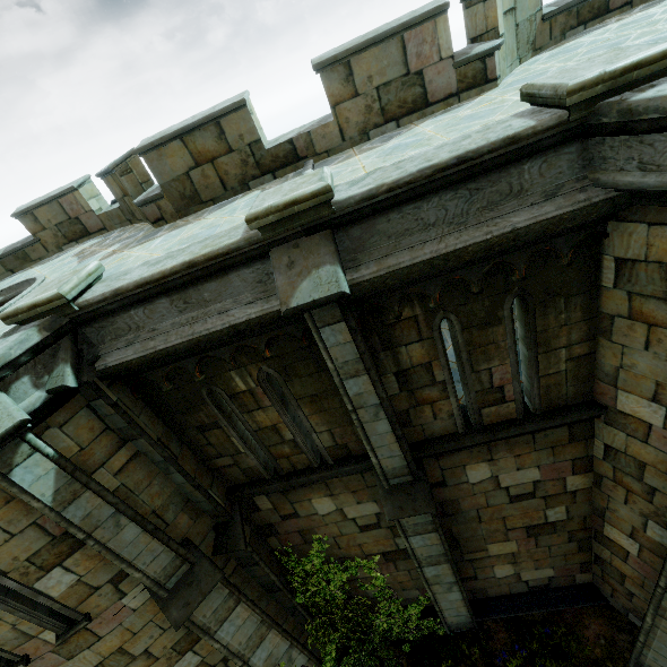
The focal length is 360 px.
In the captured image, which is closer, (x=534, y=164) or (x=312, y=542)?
(x=534, y=164)

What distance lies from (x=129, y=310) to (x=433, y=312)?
403 cm

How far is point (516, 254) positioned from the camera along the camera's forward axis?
4.41 meters

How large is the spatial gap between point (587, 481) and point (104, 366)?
8446 mm

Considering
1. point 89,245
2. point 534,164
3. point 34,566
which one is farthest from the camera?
point 89,245

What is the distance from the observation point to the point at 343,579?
836 centimetres

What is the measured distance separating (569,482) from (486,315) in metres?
4.27

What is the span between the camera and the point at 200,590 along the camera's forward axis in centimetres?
629

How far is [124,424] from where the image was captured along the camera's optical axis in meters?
5.43

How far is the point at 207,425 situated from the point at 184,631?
4227 millimetres

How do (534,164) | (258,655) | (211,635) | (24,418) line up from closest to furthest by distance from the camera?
(534,164)
(24,418)
(211,635)
(258,655)

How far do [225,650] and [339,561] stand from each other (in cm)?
276

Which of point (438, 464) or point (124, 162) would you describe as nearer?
point (438, 464)

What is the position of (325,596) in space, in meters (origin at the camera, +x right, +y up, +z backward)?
(-0.21, -6.14, -8.57)

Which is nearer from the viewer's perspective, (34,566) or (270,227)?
(270,227)

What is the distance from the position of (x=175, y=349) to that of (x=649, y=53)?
569cm

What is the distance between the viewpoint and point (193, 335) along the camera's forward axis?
15.4 feet

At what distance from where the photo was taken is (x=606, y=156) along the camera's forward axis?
3614 mm

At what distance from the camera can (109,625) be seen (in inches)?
238

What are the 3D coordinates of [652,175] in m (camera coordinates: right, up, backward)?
(2.92, 1.45, -3.36)

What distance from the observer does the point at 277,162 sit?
23.0 feet

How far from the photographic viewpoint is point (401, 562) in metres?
8.34

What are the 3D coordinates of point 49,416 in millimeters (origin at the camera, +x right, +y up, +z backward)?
(-3799, -1105, -4761)
